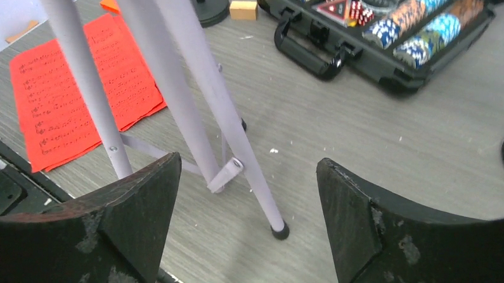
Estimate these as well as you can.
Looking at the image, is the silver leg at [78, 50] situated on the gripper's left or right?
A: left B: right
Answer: A
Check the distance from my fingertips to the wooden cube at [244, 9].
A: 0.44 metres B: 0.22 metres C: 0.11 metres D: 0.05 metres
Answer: A
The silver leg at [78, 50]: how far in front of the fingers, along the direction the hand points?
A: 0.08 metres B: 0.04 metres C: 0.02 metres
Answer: B
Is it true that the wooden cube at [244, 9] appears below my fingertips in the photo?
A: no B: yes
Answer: A
